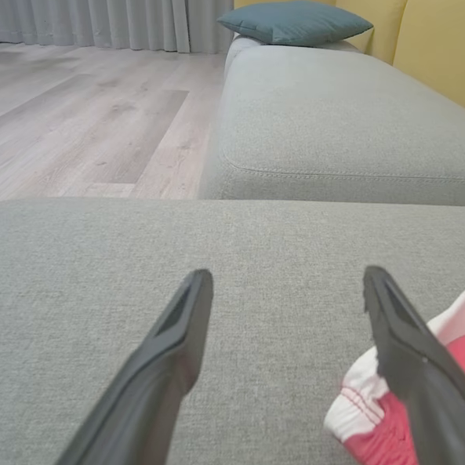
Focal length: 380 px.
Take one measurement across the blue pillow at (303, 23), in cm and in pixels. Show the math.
Actual size ≈ 63.6 cm
Opposite edges: (219, 23), (369, 23)
Size in the image = 369 - 219 = 150 px
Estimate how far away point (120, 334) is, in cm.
21.0
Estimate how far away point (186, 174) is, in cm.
127.0
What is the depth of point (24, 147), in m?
1.33
